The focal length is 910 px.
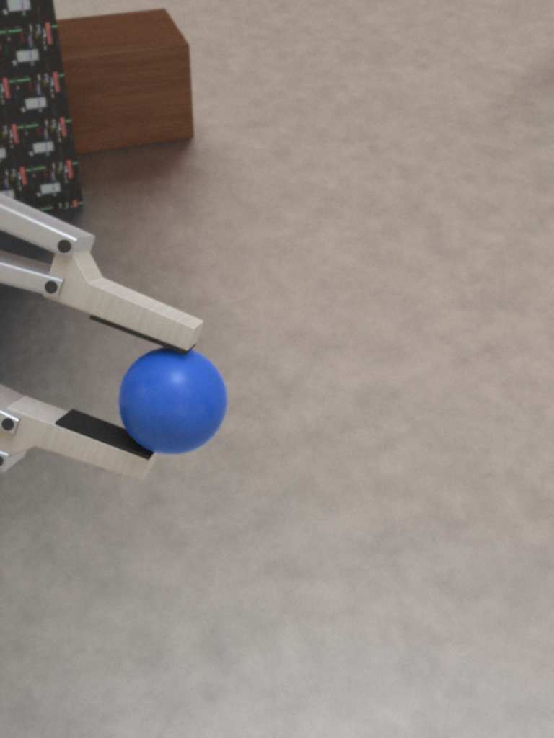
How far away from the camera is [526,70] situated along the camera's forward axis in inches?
104.20

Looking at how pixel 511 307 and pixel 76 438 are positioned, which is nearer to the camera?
pixel 76 438

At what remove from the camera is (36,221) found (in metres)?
0.315

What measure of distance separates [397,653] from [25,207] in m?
1.027

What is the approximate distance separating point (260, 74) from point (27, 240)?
242.4cm

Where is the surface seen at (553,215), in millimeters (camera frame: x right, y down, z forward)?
(623, -345, 2055)

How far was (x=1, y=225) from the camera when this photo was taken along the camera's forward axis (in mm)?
315

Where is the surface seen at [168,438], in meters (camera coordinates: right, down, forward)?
(-0.038, 0.024, 0.319)

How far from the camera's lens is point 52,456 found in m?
1.483

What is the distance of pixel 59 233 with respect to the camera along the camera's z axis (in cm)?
31.4

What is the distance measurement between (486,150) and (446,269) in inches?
21.56

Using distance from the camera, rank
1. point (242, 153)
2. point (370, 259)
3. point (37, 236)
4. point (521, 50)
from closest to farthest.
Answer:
point (37, 236) < point (370, 259) < point (242, 153) < point (521, 50)

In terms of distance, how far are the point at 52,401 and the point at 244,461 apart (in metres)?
0.365

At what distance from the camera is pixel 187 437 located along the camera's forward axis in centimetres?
32.0

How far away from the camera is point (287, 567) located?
4.345 ft

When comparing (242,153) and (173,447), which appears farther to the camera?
(242,153)

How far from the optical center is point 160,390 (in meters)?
0.315
